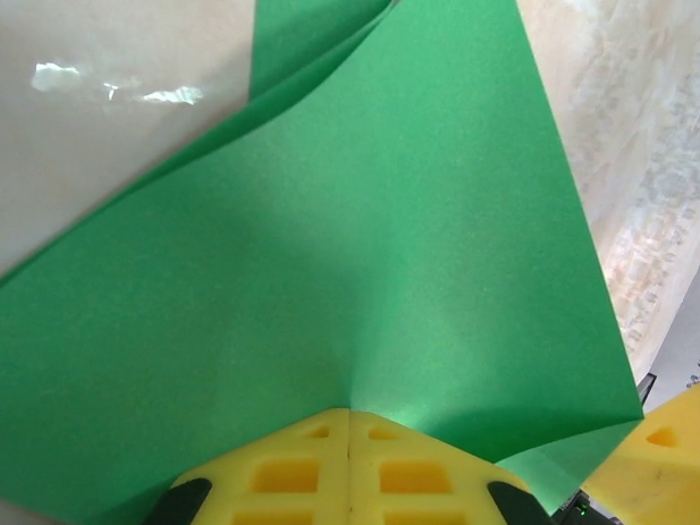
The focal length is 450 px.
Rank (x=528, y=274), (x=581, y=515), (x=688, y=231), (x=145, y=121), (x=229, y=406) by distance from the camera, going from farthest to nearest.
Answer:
(x=581, y=515) > (x=688, y=231) > (x=528, y=274) > (x=229, y=406) > (x=145, y=121)

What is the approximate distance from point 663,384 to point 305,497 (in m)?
0.734

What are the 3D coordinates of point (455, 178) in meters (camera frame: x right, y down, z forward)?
(0.020, -0.016, 0.084)

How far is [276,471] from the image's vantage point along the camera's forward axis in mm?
72

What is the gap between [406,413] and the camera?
0.325 ft

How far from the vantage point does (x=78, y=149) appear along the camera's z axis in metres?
0.043

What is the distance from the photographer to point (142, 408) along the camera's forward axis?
0.198 feet

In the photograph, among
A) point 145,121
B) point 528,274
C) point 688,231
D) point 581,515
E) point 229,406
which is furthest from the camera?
point 581,515

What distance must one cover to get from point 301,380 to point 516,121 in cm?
6.4

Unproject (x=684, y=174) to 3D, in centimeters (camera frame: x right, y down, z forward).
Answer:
(18.8, -5.0, 25.0)

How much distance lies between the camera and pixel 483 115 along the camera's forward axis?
8.2cm

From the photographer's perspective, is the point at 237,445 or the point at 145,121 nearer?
the point at 145,121

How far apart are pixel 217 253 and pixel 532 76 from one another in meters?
0.068

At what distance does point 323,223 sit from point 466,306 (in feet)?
0.145

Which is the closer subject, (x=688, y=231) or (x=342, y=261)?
(x=342, y=261)

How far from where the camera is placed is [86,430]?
0.056 metres

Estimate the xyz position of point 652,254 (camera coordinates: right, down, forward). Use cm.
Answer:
(18.6, -0.5, 27.4)

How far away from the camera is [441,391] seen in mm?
103

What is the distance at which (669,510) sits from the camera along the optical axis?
0.086 meters

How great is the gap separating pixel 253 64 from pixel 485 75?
4.4 cm

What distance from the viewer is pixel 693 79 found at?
19.0 cm

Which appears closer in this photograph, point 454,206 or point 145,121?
point 145,121
